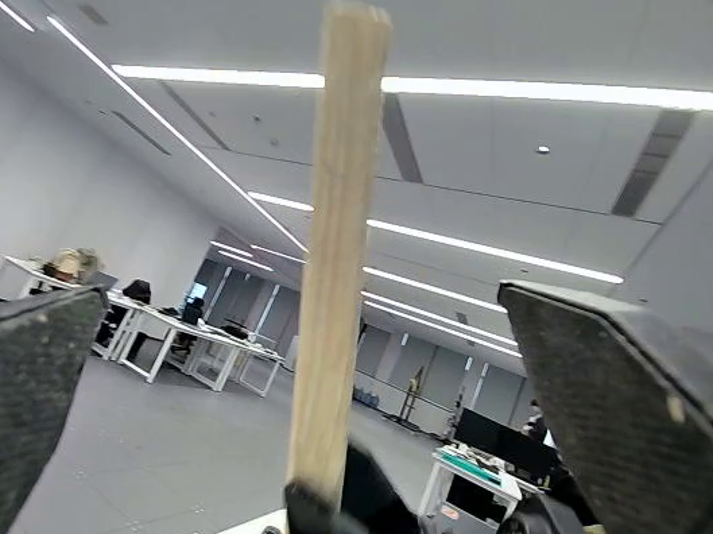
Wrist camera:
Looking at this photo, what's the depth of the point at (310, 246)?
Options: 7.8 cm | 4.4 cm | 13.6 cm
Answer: 13.6 cm
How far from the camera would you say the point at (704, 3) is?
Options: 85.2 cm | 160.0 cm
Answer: 160.0 cm
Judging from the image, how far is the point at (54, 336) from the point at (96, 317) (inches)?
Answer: 0.6 in.
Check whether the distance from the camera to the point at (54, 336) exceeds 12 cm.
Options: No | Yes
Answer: No
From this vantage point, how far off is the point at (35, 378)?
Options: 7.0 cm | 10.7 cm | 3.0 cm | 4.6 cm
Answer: 7.0 cm
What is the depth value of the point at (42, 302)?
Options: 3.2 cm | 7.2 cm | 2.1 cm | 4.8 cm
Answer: 7.2 cm
